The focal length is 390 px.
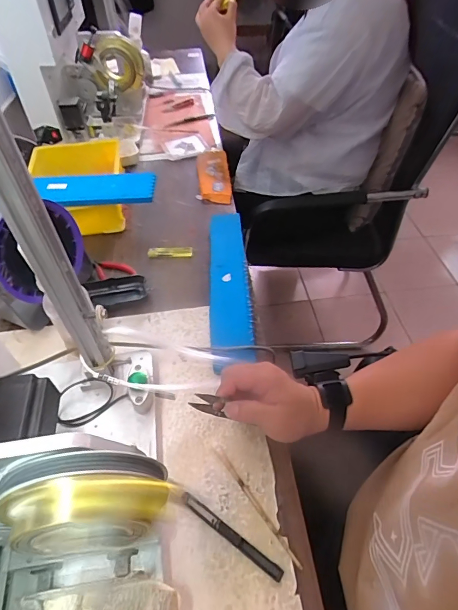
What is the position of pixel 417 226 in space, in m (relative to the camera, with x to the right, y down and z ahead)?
(0.830, -0.346, 1.710)

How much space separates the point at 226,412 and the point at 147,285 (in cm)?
29.3

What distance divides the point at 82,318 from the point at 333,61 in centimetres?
74.4

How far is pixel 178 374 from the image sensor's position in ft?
1.794

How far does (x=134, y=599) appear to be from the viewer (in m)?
0.359

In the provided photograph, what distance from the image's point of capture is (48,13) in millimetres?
734

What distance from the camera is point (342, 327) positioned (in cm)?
152.3

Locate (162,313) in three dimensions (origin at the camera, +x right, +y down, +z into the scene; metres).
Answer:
(-0.105, 0.014, 0.611)

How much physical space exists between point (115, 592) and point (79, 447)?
19.4cm

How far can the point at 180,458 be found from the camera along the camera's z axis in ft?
1.548

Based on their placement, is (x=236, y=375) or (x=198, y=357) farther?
(x=198, y=357)

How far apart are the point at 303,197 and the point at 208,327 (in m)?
0.506

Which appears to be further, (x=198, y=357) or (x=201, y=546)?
(x=198, y=357)

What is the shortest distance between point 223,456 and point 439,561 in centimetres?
23.7

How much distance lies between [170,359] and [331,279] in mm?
1233

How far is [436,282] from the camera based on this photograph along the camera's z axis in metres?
1.561

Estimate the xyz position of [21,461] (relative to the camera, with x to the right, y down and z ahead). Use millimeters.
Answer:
(-140, 106, 264)

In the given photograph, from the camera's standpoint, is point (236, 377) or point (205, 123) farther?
point (205, 123)

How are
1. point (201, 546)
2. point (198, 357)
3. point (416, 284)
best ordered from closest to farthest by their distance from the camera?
1. point (201, 546)
2. point (198, 357)
3. point (416, 284)

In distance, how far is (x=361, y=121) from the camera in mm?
905

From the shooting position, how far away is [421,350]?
1.521ft

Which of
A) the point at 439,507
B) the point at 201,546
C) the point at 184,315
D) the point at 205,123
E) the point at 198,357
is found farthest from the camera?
the point at 205,123

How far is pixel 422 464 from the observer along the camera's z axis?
38.9 cm
